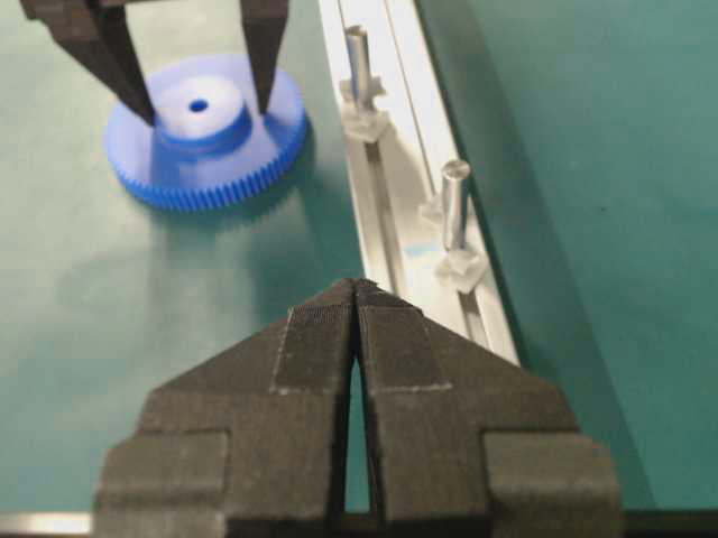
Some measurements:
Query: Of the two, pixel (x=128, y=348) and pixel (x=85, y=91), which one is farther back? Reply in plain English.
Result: Pixel (x=85, y=91) is deeper.
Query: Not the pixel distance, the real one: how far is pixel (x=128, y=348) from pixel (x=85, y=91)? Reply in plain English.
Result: 0.210 m or so.
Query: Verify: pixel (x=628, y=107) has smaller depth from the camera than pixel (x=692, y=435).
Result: no
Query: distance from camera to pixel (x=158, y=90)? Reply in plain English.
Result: The depth is 0.455 m.
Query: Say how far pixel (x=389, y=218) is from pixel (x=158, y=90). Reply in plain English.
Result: It comes to 0.182 m.
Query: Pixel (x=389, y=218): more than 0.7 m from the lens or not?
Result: no
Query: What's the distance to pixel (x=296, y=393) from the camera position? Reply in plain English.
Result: Somewhere near 0.095 m.
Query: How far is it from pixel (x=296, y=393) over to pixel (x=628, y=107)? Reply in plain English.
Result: Around 0.392 m.
